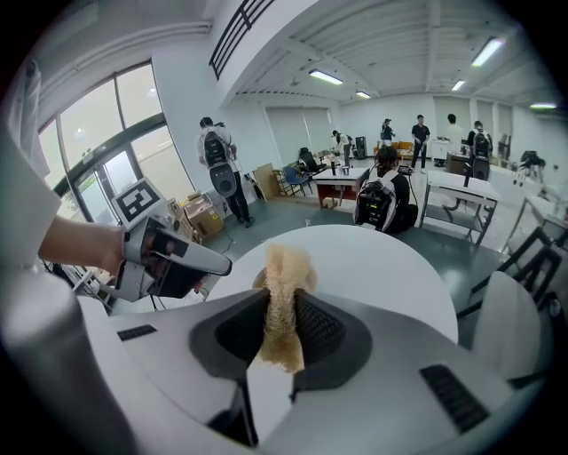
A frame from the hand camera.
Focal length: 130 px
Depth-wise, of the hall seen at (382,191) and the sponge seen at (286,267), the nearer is the sponge.
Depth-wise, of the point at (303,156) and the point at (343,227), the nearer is the point at (343,227).
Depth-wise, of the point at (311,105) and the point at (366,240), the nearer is the point at (366,240).
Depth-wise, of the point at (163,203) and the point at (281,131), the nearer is the point at (163,203).
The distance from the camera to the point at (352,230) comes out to 350mm.
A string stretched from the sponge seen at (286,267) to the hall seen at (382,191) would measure 1086mm.
